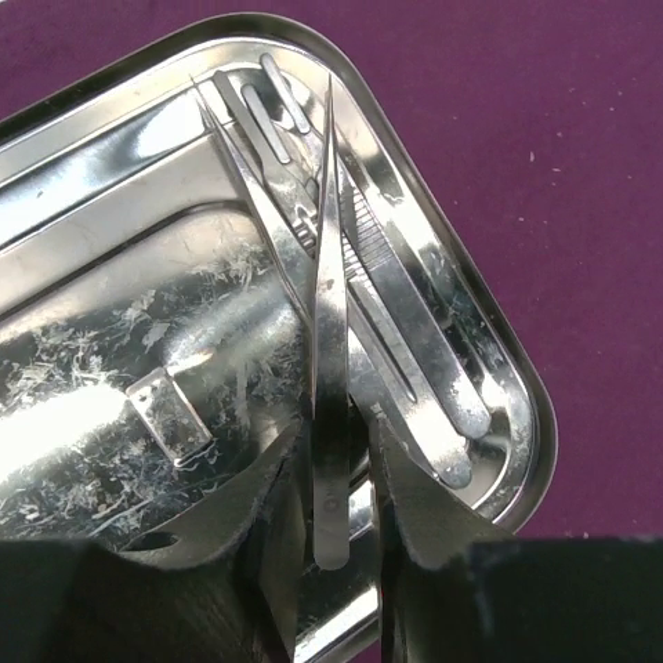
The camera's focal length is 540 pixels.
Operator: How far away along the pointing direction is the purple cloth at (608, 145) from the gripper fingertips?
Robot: 7.8 cm
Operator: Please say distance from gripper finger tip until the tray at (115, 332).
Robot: 6.5 cm
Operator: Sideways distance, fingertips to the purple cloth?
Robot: Right: 8.5 cm
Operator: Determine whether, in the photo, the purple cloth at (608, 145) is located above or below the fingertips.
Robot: Above
